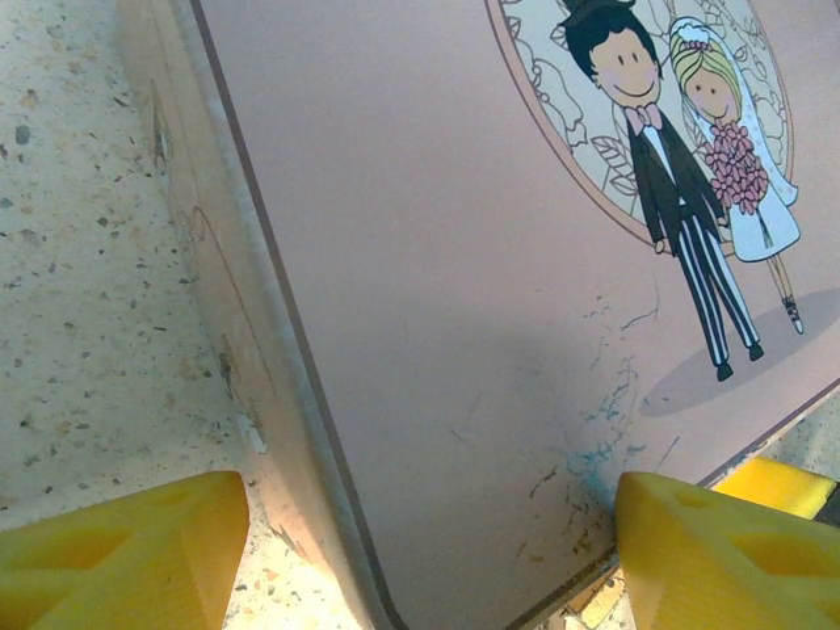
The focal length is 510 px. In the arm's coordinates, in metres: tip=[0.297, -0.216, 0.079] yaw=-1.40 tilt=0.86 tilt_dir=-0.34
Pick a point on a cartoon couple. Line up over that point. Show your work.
Cartoon couple: at (683, 197)
Where the gripper would land: (426, 502)
Error right in the picture ≈ 0.063 m
Error up in the picture ≈ 0.069 m
Picture right, in the arm's axes = (cos(yaw), sin(yaw)) = (cos(-1.40), sin(-1.40)) = (0.170, -0.985)
Picture up, in the arm's axes = (-sin(yaw), cos(yaw)) = (0.985, 0.170)
Move = error right × picture right + error up × picture up = 0.063 × (0.170, -0.985) + 0.069 × (0.985, 0.170) = (0.079, -0.050) m
New position = tip + move = (0.297, -0.216) + (0.079, -0.050) = (0.376, -0.266) m
Distance to move = √(0.079² + (-0.050)²) = 0.093 m
Lined up to begin with (within 0.02 m)? 0.093 ≥ 0.02, so no
